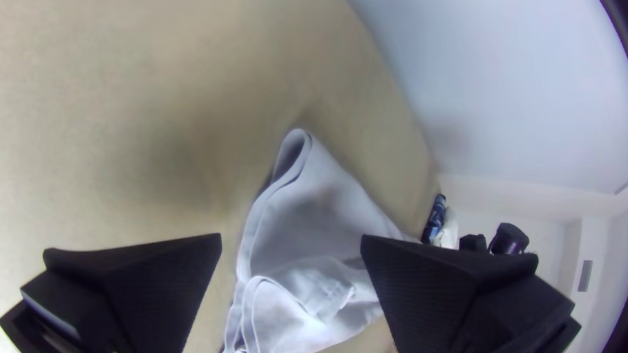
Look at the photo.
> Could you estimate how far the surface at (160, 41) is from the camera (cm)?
The camera is 8.7 centimetres from the surface at (160, 41).
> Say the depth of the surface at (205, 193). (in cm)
About 11.9 centimetres from the camera.
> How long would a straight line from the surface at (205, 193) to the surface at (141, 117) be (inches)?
That's roughly 2.1 inches.
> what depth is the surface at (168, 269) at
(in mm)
It's 58 millimetres away.
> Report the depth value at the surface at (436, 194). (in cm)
It's roughly 73.6 centimetres from the lens.
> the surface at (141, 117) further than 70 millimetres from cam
Yes
